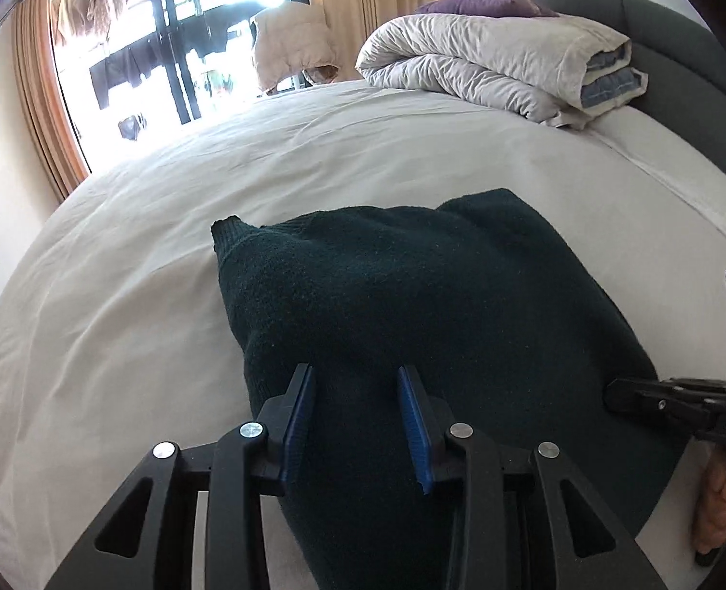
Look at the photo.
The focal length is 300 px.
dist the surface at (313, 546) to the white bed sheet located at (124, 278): 292 millimetres
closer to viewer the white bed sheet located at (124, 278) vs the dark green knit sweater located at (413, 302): the dark green knit sweater
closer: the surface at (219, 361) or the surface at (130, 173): the surface at (219, 361)
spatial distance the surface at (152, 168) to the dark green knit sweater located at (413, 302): 678 millimetres
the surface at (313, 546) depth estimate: 77 millimetres
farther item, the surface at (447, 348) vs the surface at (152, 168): the surface at (152, 168)
